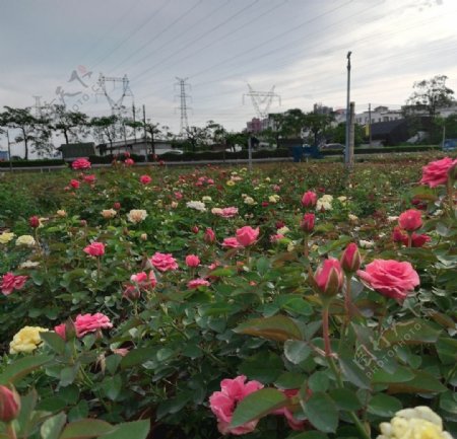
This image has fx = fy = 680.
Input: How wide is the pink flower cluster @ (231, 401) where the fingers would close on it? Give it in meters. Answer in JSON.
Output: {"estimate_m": 0.080}
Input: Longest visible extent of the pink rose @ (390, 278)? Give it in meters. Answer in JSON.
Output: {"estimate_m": 0.084}
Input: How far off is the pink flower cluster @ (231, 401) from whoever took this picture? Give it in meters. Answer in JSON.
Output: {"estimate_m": 0.917}
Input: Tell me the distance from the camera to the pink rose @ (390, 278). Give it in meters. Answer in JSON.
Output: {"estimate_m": 0.916}
